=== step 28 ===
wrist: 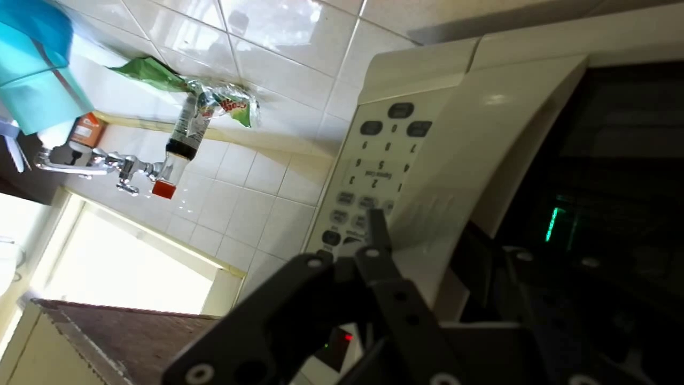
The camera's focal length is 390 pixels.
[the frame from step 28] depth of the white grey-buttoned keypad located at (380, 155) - 23.0 cm
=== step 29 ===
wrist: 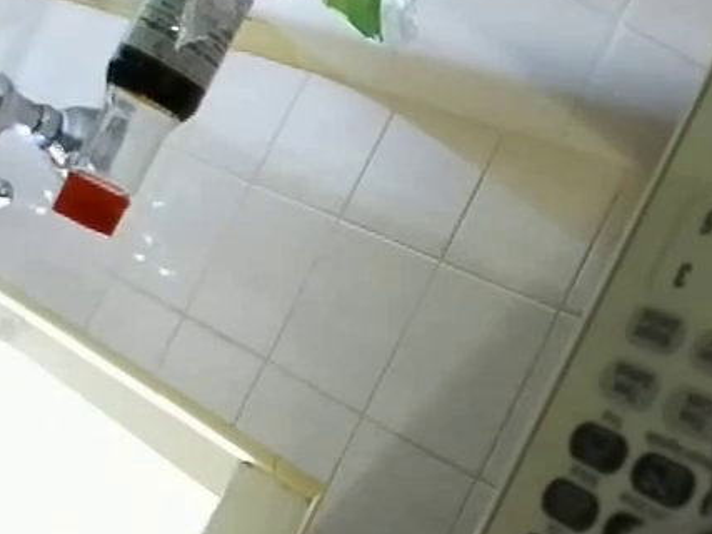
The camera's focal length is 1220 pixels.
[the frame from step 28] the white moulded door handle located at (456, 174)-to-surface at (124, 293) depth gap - 90.0 cm
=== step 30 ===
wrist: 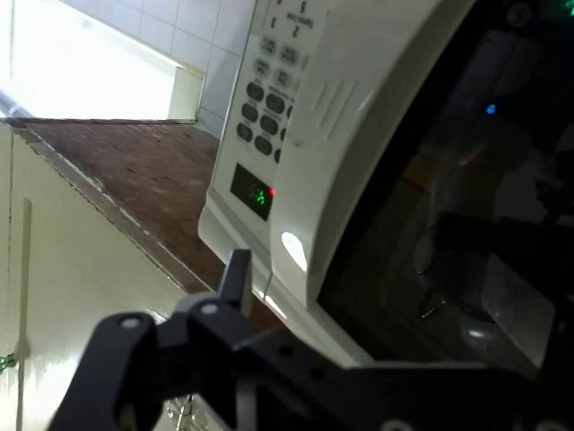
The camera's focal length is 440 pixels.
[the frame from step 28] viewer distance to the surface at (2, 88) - 47.0 cm
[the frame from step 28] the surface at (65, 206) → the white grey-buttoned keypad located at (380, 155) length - 150.3 cm
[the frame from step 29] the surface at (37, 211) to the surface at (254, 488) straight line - 40.6 cm
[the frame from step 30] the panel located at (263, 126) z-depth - 24.4 cm
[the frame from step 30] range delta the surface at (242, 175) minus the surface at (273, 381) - 17.9 cm
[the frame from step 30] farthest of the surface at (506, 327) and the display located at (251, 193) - the display located at (251, 193)
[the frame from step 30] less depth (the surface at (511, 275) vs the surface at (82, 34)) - the surface at (511, 275)
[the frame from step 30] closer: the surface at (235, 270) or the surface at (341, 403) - the surface at (341, 403)
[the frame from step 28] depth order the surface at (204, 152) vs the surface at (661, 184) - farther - the surface at (204, 152)
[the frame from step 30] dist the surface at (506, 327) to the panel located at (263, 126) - 15.7 cm
